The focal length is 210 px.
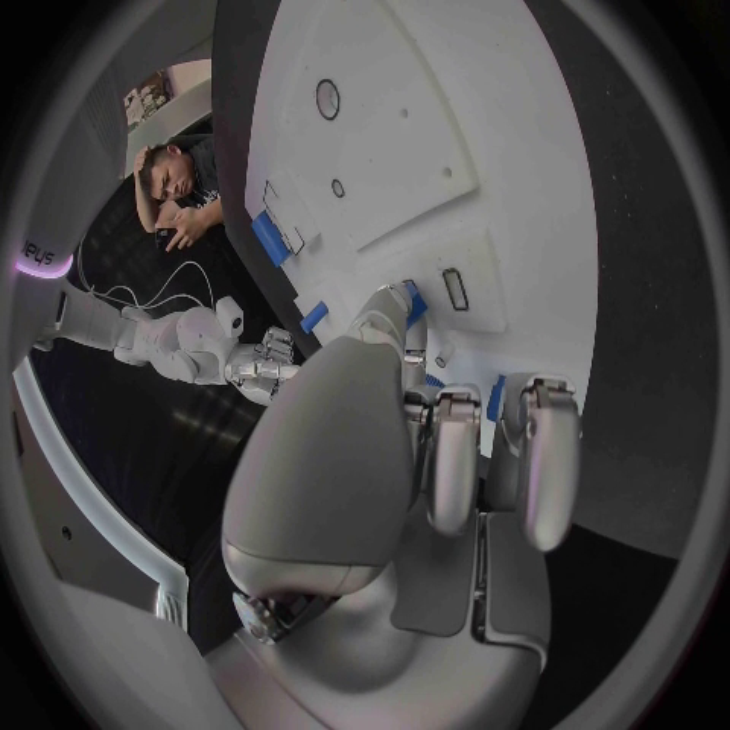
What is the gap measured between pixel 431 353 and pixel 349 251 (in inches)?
4.22

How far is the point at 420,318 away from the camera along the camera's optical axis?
0.470ft

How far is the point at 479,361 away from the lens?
5.63 inches

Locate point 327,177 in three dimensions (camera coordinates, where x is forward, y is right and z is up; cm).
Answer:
(12.5, -2.9, 11.1)

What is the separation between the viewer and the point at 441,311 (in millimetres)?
133

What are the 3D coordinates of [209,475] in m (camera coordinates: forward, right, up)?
(1.033, -1.043, -0.590)

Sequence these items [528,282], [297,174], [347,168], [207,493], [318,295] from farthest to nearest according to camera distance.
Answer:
1. [207,493]
2. [318,295]
3. [297,174]
4. [347,168]
5. [528,282]

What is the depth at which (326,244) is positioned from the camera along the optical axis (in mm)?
193

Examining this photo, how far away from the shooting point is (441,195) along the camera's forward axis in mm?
84

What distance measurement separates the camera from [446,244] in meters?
0.100

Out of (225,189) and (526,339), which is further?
(225,189)

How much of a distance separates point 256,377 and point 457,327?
28.1 cm

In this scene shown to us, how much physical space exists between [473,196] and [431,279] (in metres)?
0.050

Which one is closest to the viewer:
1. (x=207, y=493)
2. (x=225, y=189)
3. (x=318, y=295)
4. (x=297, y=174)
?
(x=297, y=174)

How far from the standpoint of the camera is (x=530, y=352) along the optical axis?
10.5 centimetres

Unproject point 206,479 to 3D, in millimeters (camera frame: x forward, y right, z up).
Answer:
(1020, -1066, -616)

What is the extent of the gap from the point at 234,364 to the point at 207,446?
1176mm

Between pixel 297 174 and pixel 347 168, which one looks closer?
pixel 347 168

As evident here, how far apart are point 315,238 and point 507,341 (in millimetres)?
195

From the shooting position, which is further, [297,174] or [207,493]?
[207,493]

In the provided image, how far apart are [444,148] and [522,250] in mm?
54

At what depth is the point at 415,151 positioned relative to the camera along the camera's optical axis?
0.077 m

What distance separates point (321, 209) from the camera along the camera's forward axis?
6.43 inches
